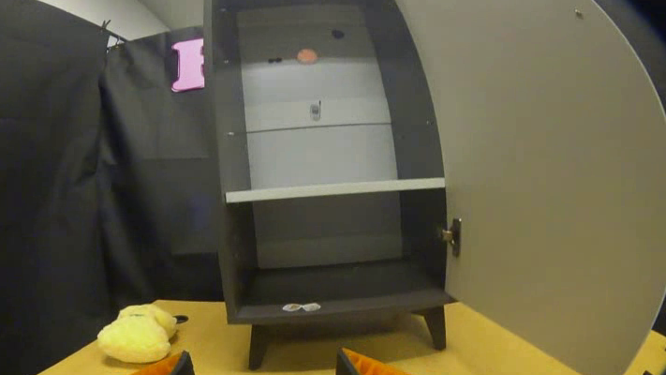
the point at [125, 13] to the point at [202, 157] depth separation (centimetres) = 56.6
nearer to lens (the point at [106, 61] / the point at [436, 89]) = point at [436, 89]
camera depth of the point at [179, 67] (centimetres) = 102.3
